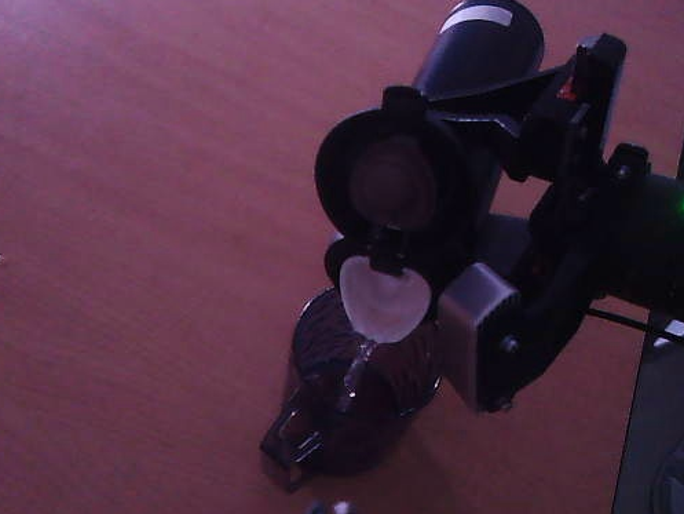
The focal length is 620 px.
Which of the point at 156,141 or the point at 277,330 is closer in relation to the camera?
the point at 277,330

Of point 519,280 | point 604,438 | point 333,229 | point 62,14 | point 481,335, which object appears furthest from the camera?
point 62,14

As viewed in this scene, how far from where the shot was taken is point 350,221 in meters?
0.249

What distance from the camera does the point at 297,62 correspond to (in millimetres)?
582

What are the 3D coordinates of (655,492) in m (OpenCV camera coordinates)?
(0.605, 0.455, 1.157)

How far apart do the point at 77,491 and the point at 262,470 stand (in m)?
0.097

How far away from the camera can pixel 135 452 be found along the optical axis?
0.360m

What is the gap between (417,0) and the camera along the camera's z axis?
0.675m

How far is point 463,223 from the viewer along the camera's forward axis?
0.236 meters

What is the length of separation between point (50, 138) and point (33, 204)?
63mm

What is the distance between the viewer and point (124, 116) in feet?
1.662

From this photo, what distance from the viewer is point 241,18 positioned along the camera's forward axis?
1.980 feet

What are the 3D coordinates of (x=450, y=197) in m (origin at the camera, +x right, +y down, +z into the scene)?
(0.040, -0.022, 0.229)

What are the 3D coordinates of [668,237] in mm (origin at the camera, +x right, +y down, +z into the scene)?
(133, -8, 248)

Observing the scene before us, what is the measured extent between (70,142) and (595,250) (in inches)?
15.33

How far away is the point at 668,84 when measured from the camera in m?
0.632

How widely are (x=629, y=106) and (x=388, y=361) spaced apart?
0.429 metres

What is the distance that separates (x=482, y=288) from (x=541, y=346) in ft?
0.120

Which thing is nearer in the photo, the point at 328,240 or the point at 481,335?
the point at 481,335

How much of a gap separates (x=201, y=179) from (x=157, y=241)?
65 millimetres

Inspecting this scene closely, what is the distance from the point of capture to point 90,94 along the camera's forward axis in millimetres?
514

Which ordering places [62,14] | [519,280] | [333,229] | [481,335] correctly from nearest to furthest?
[481,335] → [519,280] → [333,229] → [62,14]
